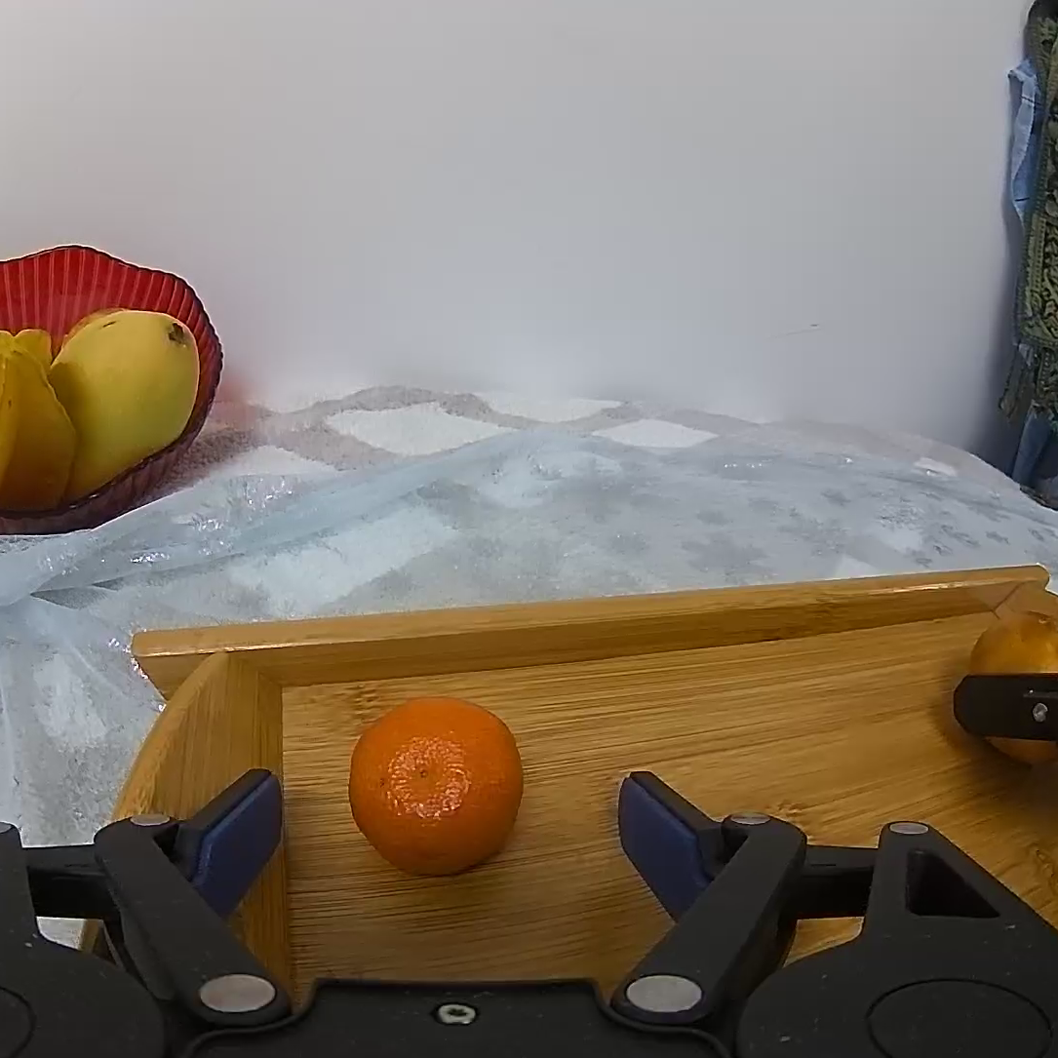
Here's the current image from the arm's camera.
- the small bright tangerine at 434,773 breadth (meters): 0.039
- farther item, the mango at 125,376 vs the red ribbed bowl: red ribbed bowl
